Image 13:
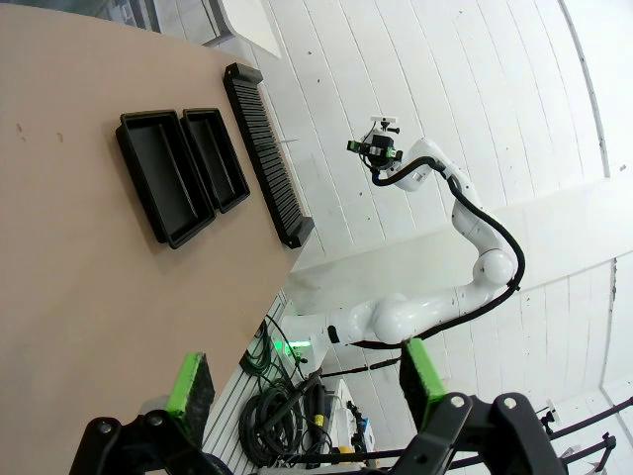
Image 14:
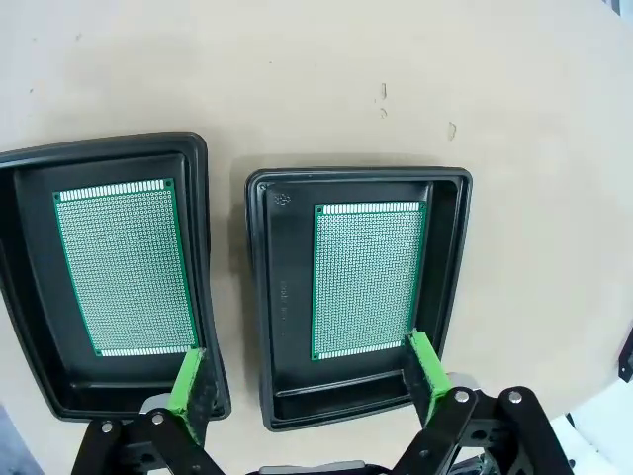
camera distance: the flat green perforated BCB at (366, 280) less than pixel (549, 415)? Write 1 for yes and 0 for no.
1
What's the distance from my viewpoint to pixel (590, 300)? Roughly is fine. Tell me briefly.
Close to 0.4m.
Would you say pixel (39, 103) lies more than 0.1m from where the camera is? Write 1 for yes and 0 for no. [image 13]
1
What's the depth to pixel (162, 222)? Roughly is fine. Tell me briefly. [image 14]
I'd say 0.2m.
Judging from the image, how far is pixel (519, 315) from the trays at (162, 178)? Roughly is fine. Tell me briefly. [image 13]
That's roughly 2.4m.
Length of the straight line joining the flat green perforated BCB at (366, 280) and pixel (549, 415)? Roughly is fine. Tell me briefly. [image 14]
About 0.5m, straight-line.
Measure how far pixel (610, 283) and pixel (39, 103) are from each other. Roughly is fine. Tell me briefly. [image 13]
It's about 3.0m.
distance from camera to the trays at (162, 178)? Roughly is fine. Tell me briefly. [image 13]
Maybe 0.5m.
